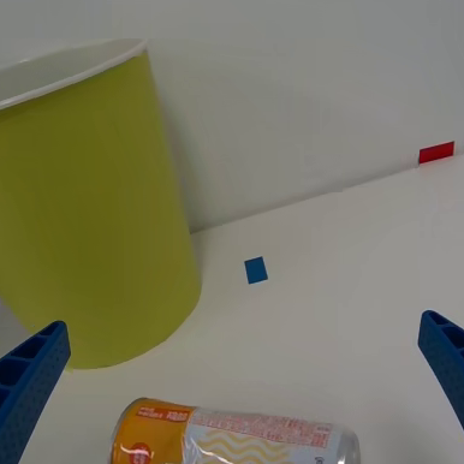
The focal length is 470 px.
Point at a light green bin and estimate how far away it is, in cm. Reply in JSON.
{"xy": [72, 216], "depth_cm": 31.7}
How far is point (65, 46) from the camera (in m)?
0.441
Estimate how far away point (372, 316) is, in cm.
36.8
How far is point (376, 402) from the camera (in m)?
0.302
